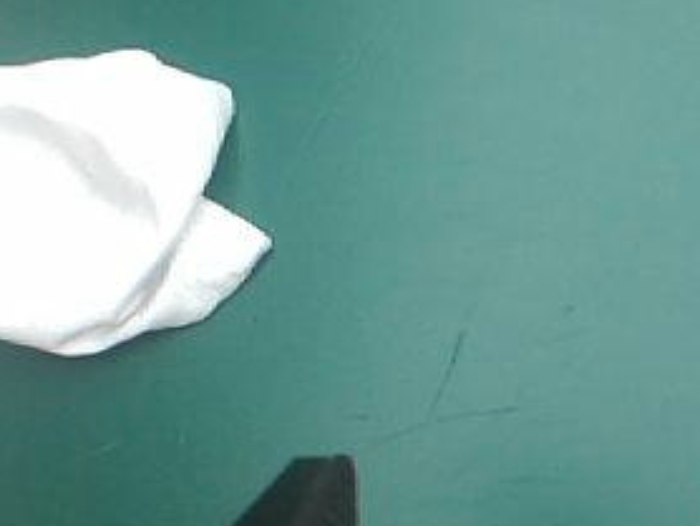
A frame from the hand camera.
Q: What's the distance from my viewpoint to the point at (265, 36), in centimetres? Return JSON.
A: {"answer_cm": 43}
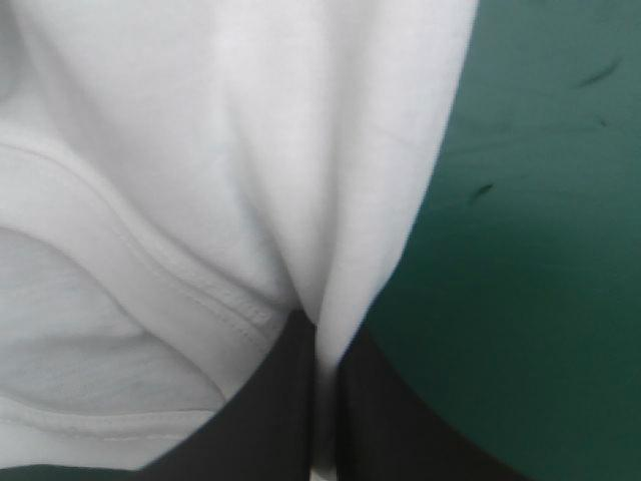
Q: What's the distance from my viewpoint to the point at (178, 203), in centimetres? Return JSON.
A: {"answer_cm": 11}
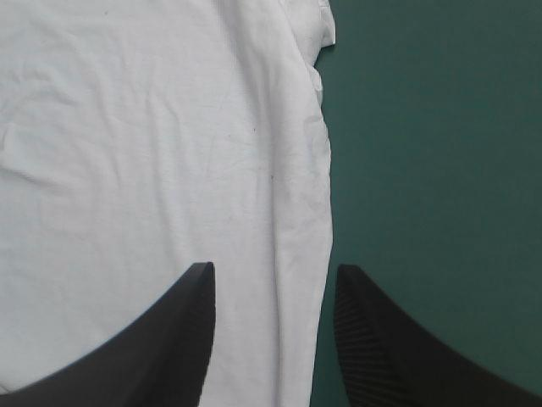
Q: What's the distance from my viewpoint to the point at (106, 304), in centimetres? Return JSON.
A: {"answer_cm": 38}
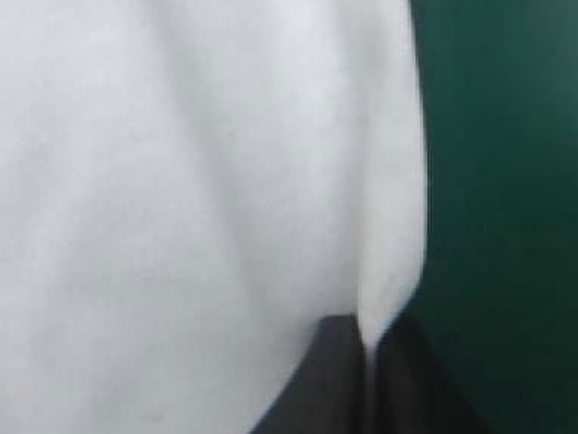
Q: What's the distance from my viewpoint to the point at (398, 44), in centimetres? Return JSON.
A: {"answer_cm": 10}
